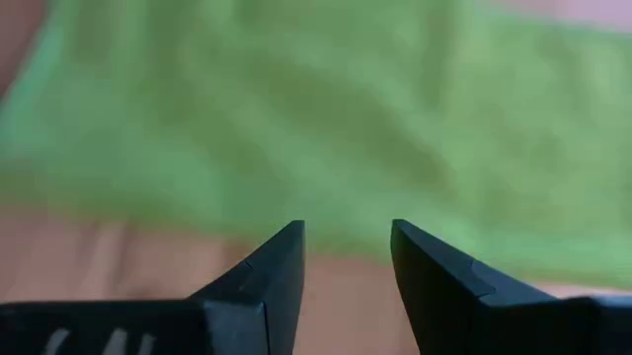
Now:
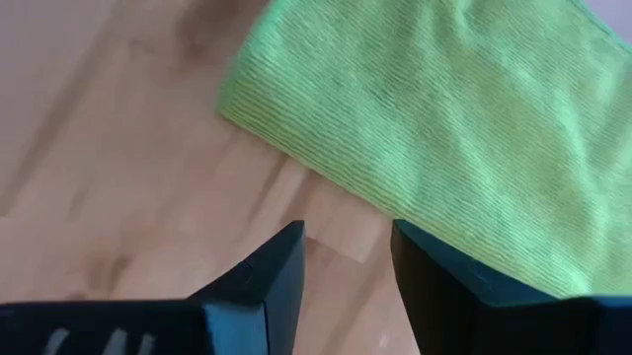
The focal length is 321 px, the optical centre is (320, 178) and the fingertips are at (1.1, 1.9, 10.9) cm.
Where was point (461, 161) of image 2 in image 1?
[270, 155]
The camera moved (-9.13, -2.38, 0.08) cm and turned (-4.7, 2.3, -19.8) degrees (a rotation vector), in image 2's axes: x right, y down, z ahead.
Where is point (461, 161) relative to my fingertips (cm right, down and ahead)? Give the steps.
In image 1: (270, 155)
Lens distortion: small
Corrected for the turn = (270, 155) rotated by (4.7, -2.3, 19.8) degrees = (272, 110)
Disparity in x = 272 - 461 = -189 px
Pixels from centre = 272 - 320 = -48 px
Depth = (focal length * move right - pixels from centre * move ahead) / disparity = (321 * (-9.13) - (-48) * 0.08) / (-189) = (-2930.73 - (-3.84)) / (-189) = -2926.89 / (-189) = 15.5 cm
Right of the camera = (x - centre x) * depth / focal length = (461 - 320) * 15.5 / 321 = 6.8 cm
Down from the camera = (y - centre y) * depth / focal length = (161 - 178) * 15.5 / 321 = -0.8 cm
From the fingertips = (right, down, depth) - fingertips = (6.8, -0.8, 15.5) - (1.1, 1.9, 10.9) = (5.7, -2.7, 4.6) cm
Would the fingertips close on that exact spot? no
